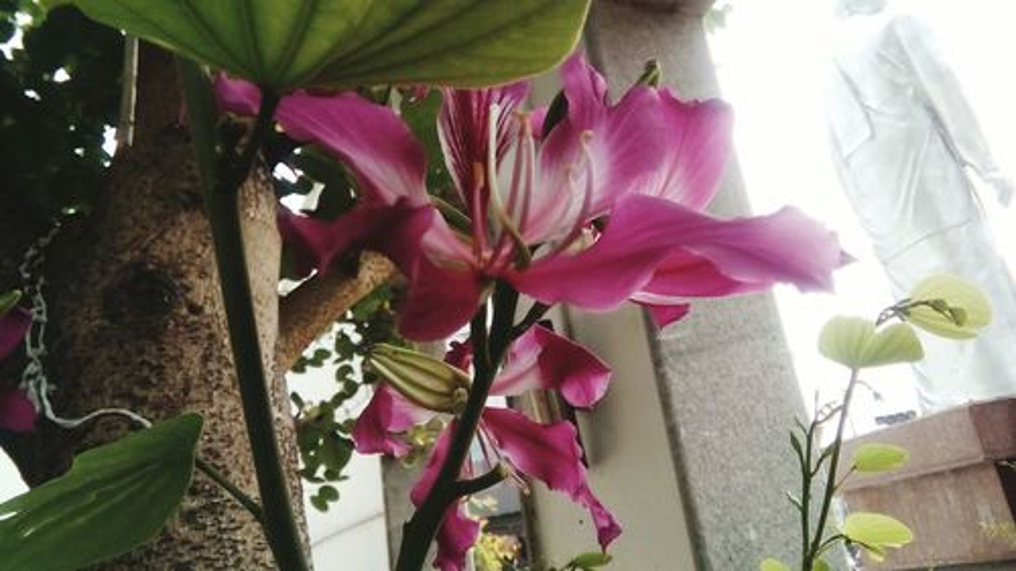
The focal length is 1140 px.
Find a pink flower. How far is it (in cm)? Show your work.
Pixel: (555, 204)
Edge pixels: (226, 100), (836, 240)
Span in pixels = √((836 − 226)² + (240 − 100)²) = 626 px
Actual span ≈ 13.0 cm
Depth = focal length × actual span ÷ span in pixels = 1140 × 13.0 ÷ 626 = 23.7 cm
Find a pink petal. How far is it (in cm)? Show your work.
Pixel: (693, 236)
Edge pixels: (511, 277), (836, 240)
Span in pixels = √((836 − 511)² + (277 − 240)²) = 327 px
Actual span ≈ 6.3 cm
Depth = focal length × actual span ÷ span in pixels = 1140 × 6.3 ÷ 327 = 22.0 cm
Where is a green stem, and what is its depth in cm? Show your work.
Pixel: (244, 307)
Edge pixels: (192, 64), (285, 567)
Span in pixels = √((285 − 192)² + (567 − 64)²) = 512 px
Actual span ≈ 10.0 cm
Depth = focal length × actual span ÷ span in pixels = 1140 × 10.0 ÷ 512 = 22.3 cm
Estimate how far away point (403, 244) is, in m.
0.216
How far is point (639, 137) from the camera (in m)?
0.241
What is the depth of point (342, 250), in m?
0.215
